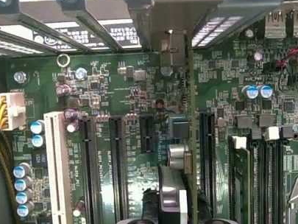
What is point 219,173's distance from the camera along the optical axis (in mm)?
202

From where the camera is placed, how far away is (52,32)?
12.6 centimetres

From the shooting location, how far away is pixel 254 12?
9.5 cm

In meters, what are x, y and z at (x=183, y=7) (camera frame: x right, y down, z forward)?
(0.011, -0.034, 0.094)

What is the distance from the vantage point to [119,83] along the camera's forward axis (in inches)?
7.81

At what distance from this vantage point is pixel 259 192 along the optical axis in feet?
0.66

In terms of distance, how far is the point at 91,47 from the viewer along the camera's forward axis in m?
0.18

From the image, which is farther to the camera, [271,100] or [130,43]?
[271,100]

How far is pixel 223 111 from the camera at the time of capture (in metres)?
0.20

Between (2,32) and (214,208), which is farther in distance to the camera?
(214,208)

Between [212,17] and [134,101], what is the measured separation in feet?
0.35

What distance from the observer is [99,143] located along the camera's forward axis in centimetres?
20.2

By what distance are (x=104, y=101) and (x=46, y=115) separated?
38 mm

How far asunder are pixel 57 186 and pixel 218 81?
12.9cm

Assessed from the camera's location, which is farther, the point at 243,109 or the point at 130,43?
the point at 243,109

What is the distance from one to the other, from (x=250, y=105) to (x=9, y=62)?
6.58 inches

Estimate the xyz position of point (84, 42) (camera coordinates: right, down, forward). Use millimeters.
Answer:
(-36, -38, 161)
